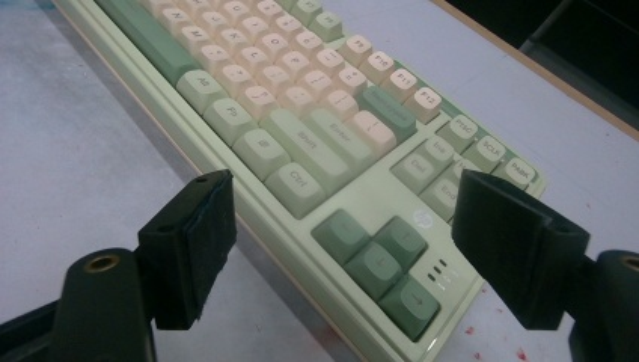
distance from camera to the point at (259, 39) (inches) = 7.8
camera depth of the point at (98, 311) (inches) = 2.1
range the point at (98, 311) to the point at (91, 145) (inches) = 5.1
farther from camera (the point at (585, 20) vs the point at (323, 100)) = point at (585, 20)
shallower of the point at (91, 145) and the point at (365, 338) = point at (365, 338)
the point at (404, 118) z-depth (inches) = 7.1
